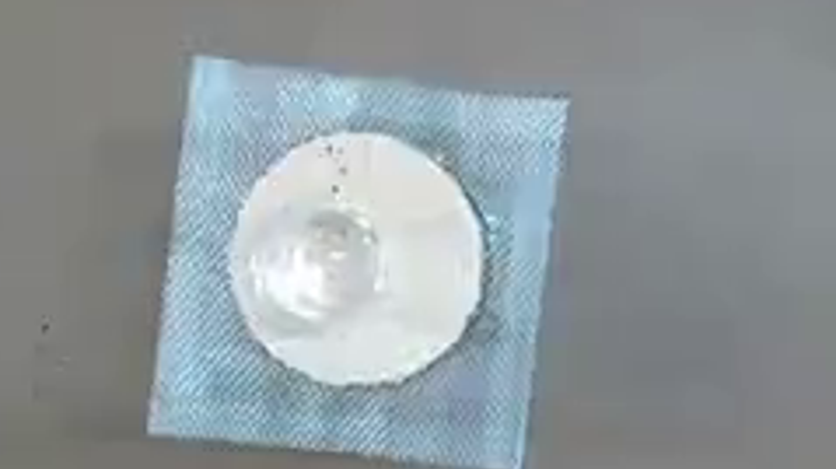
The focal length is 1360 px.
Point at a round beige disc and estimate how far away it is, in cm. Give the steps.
Position in the image: (358, 250)
Edges: (356, 134), (356, 383)
Size in pixels = 383 - 134 = 249 px
True size ≈ 8.2 cm
Distance from the camera = focal length * true size / size in pixels = 1360 * 8.2 / 249 = 44.8 cm
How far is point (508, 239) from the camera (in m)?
0.453
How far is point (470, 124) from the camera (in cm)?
44.9
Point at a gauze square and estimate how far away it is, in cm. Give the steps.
Position in the image: (459, 414)
Edges: (336, 450), (380, 78)
Size in pixels = sqrt((380 - 336)^2 + (450 - 78)^2) = 375 px
True size ≈ 12.5 cm
Distance from the camera = focal length * true size / size in pixels = 1360 * 12.5 / 375 = 45.3 cm
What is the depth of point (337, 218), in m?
0.443
